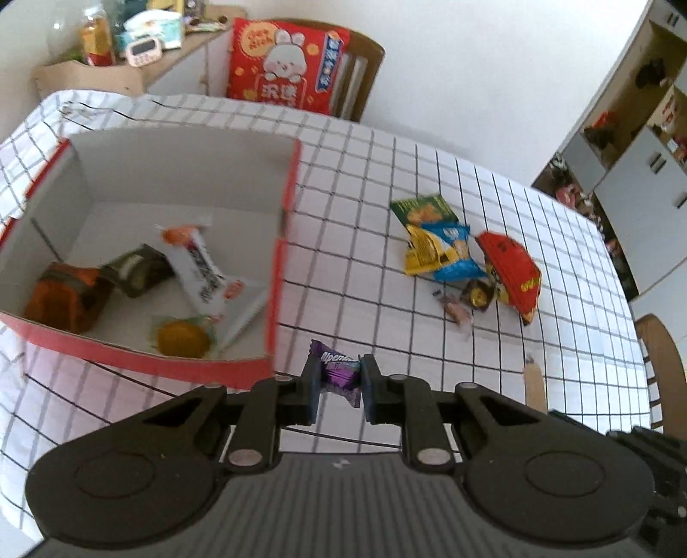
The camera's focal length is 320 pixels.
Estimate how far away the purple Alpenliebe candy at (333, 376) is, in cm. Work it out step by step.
Actual size ≈ 1.8 cm
Edges: (327, 390), (344, 354)
Size in pixels = √((344 - 327)² + (390 - 354)²) = 40 px
Depth = focal length × actual size / size in pixels = 320 × 1.8 / 40 = 14.4 cm
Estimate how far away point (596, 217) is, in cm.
181.9
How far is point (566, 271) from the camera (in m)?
0.430
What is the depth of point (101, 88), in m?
0.403
